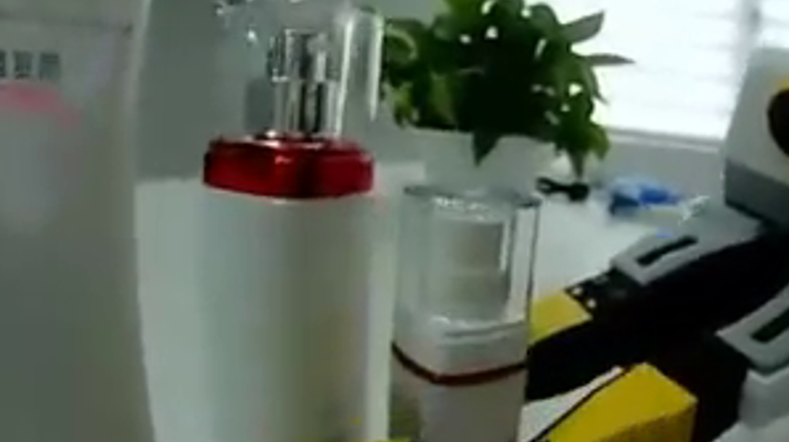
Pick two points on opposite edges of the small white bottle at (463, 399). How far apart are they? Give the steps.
Real size ≈ 3.2 cm
Endpoints: (391, 395), (524, 404)
Size in the image = sqrt((524 - 391)^2 + (404 - 395)^2) = 133 px
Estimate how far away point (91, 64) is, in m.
0.067
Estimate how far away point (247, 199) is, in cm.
12.4
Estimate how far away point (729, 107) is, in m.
2.034
